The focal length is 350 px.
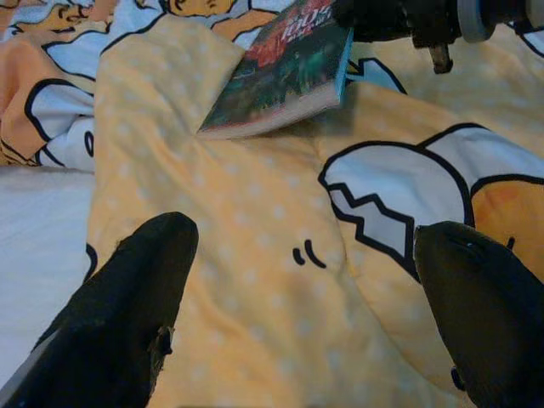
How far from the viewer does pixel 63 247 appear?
0.993 ft

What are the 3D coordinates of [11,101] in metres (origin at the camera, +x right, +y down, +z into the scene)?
(-0.252, -0.100, 0.329)

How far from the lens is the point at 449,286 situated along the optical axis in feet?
0.275

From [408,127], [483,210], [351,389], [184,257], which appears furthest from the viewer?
[408,127]

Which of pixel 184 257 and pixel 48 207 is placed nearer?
pixel 184 257

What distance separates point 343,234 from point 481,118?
0.171 metres

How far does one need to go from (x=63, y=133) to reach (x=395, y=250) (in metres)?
0.318

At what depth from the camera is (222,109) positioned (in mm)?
307

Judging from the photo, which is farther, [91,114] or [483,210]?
[91,114]

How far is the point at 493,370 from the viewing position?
0.069 m

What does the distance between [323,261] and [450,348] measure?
6.00 inches

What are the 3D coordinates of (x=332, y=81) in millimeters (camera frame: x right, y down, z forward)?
(38, -84, 233)

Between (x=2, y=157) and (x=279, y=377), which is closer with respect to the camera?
(x=279, y=377)

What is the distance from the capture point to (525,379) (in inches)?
2.39

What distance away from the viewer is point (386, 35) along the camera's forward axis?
0.257 meters

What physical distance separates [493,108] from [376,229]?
16.9 centimetres

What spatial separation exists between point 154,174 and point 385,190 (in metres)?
0.178

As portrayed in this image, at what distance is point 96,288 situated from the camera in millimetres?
65

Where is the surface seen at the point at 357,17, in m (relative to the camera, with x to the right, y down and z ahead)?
(0.060, -0.138, 0.253)

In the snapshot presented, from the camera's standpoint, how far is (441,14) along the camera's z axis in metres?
0.217

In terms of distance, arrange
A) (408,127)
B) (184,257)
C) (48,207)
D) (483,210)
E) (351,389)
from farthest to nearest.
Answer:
1. (48,207)
2. (408,127)
3. (483,210)
4. (351,389)
5. (184,257)

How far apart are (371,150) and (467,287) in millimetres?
208

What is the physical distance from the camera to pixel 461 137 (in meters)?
0.272
